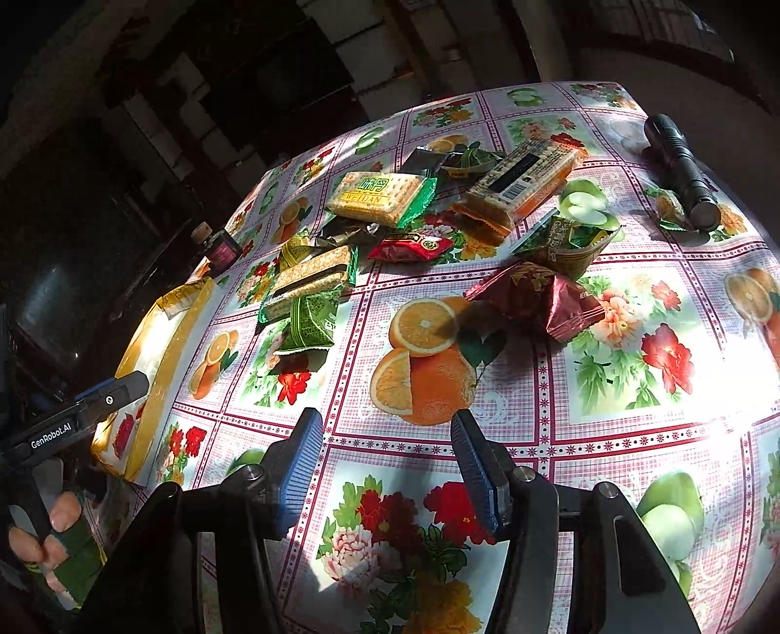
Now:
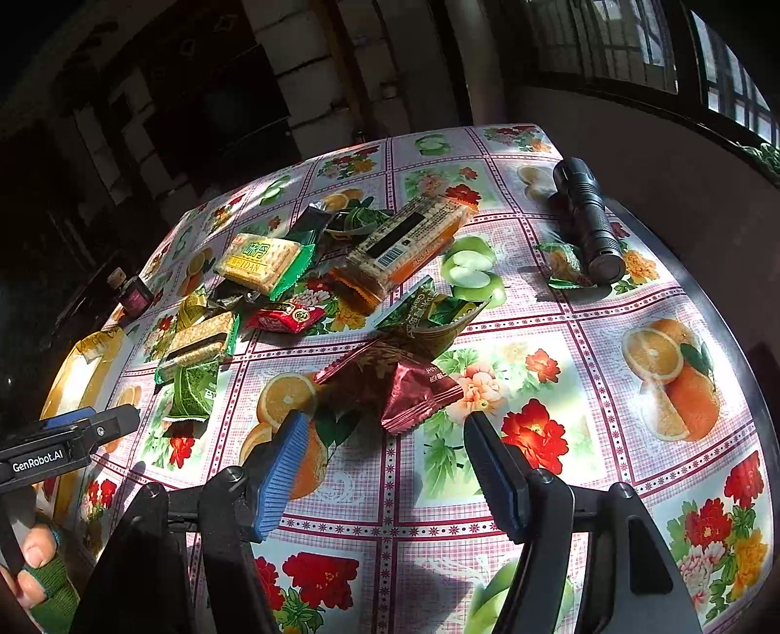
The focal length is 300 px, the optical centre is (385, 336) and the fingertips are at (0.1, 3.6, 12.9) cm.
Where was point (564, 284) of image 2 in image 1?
[672, 226]
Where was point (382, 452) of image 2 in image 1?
[534, 370]
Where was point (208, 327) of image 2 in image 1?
[322, 262]
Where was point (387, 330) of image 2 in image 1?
[525, 255]
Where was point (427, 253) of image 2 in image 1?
[546, 191]
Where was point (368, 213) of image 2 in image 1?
[481, 153]
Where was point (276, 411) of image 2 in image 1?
[412, 336]
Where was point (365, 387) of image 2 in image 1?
[518, 303]
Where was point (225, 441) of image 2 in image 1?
[351, 370]
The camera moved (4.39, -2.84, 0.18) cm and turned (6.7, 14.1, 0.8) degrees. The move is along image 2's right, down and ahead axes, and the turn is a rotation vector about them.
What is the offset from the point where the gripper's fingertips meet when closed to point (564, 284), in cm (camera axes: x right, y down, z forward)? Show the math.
Same point in image 1: (672, 226)
Lens distortion: too large to triangulate
Depth by eye ≈ 18.8 cm
Right of the camera ≈ 13.0 cm
Down from the camera ≈ -3.8 cm
Offset = (right, down, depth) - fingertips = (13.0, -3.8, 18.8) - (0.1, 3.6, 12.9) = (12.9, -7.4, 5.9) cm
Would closing now pinch that exact spot? no
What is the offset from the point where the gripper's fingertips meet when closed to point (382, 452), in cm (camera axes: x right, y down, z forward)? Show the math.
Same point in image 1: (534, 370)
Lens distortion: too large to triangulate
Depth by eye ≈ 15.5 cm
Right of the camera ≈ -0.1 cm
Down from the camera ≈ 6.3 cm
Offset = (right, down, depth) - fingertips = (-0.1, 6.3, 15.5) - (0.1, 3.6, 12.9) = (-0.2, 2.7, 2.6) cm
Would closing now pinch that exact spot? no
